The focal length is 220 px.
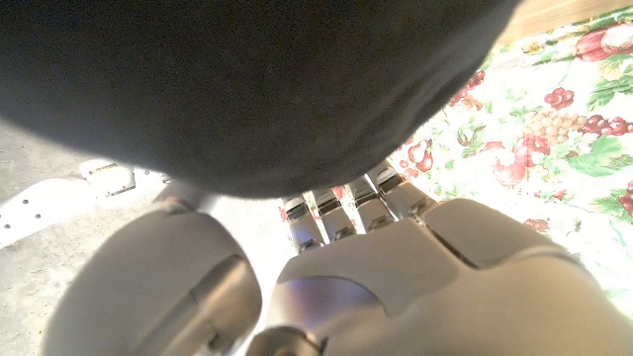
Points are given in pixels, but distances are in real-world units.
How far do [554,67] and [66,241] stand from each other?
3.918ft

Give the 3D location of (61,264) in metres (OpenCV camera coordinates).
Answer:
(-0.707, 0.193, 0.608)

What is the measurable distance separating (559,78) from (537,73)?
3.1 cm

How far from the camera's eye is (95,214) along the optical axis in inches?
26.57

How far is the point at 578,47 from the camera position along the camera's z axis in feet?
1.182

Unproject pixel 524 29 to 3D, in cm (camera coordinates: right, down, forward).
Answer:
(36.2, -25.6, 38.4)

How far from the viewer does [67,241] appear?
623mm

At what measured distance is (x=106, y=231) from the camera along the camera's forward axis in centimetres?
68.3

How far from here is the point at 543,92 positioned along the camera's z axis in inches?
15.58

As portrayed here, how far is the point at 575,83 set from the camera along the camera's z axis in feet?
1.205

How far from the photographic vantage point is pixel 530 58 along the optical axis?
0.400 metres

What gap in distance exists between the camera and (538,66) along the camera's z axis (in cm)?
39.5

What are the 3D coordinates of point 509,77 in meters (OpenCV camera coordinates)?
(0.373, -0.198, 0.426)

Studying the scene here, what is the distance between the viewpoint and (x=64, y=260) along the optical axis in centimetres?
61.2
